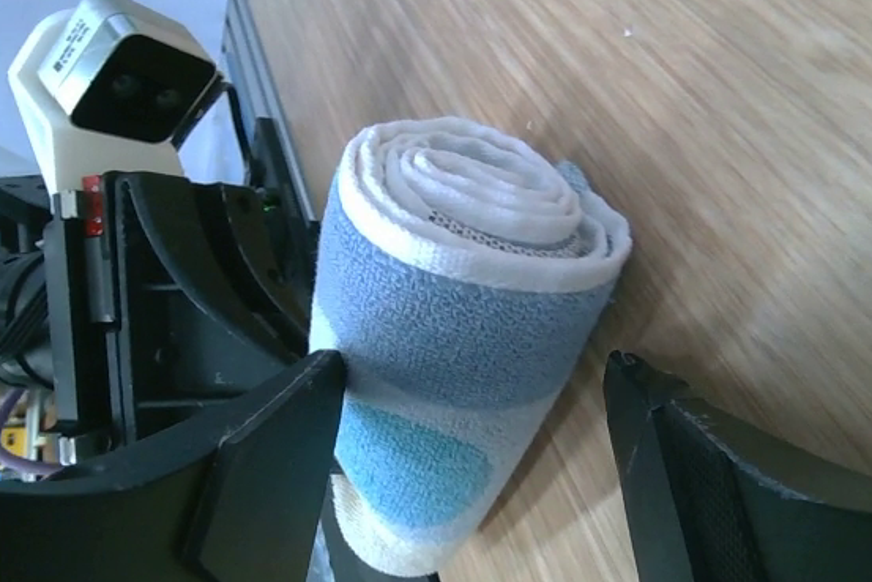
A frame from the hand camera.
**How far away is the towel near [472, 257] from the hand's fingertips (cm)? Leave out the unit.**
3.9

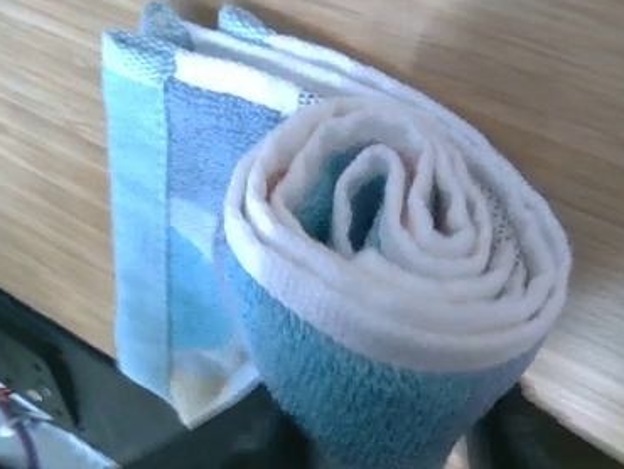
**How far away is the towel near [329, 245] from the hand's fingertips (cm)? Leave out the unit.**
5.2

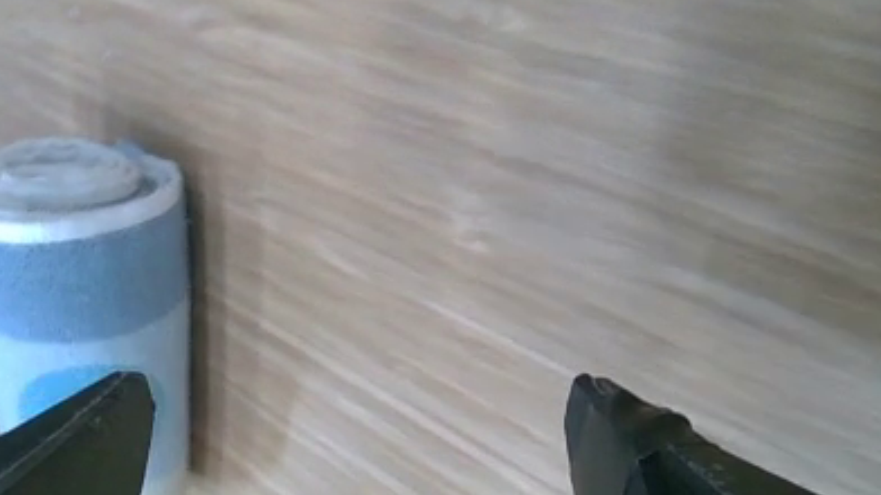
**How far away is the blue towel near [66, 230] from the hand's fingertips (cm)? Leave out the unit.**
12.9

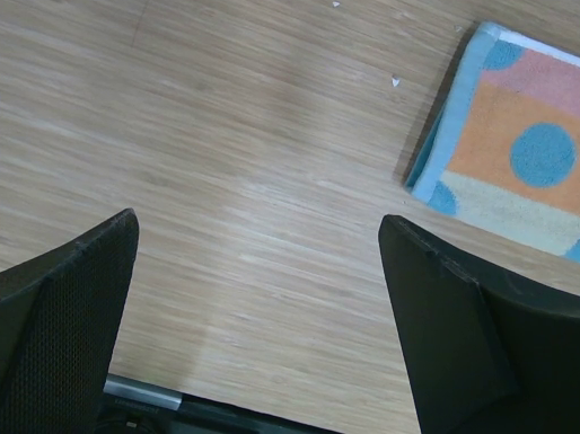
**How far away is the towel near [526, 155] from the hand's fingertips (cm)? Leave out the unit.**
23.7

